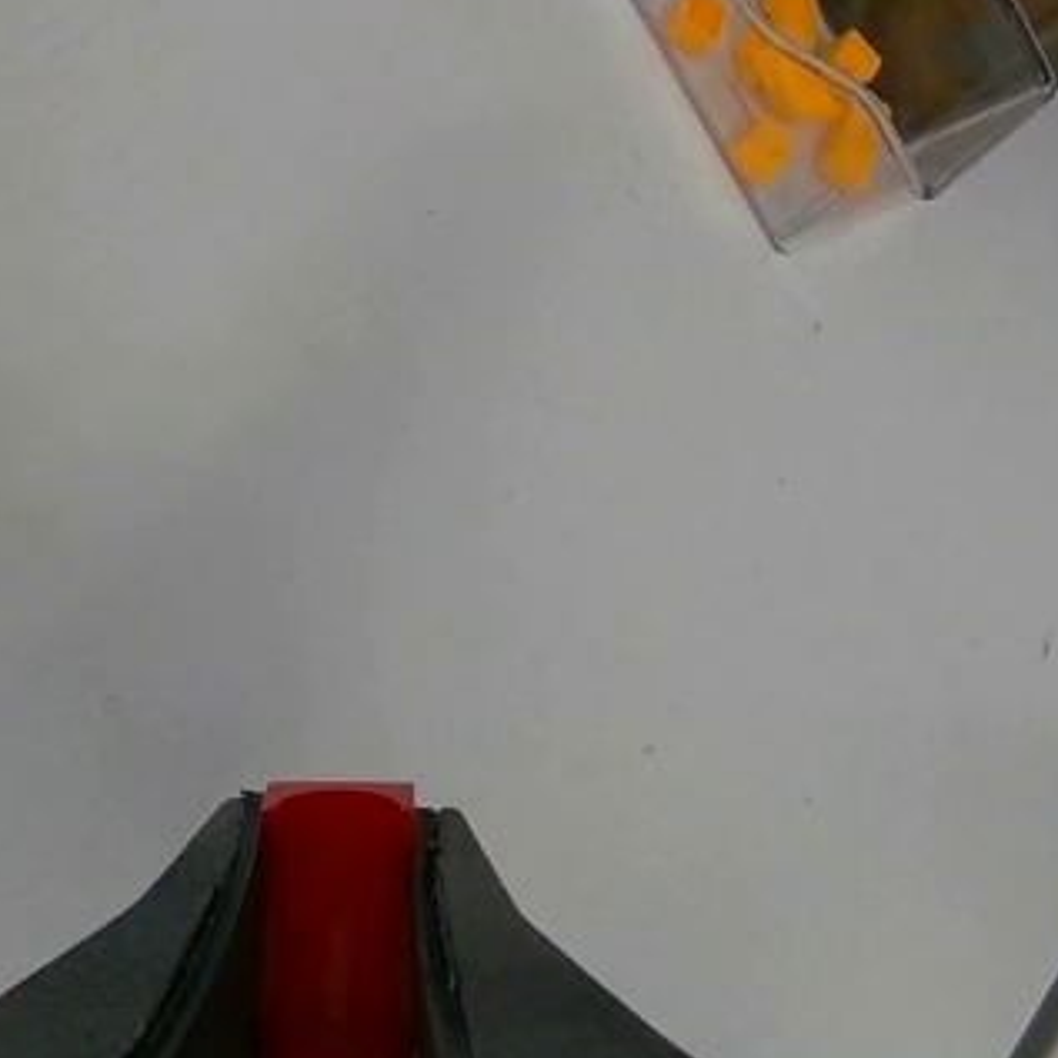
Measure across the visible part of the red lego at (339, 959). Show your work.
True span ≈ 1.2 cm
Endpoints: (257, 958), (417, 961)
Span in the image = sqrt((417 - 257)^2 + (961 - 958)^2) = 160 px
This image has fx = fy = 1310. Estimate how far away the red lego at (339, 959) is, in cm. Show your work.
Depth = focal length * true span / span in the image = 1310 * 1.2 / 160 = 9.8 cm
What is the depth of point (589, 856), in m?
0.391
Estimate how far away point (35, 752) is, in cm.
31.8
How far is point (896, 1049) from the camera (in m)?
0.446
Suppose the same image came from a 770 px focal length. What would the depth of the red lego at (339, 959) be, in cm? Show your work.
Depth = focal length * true span / span in the image = 770 * 1.2 / 160 = 5.8 cm
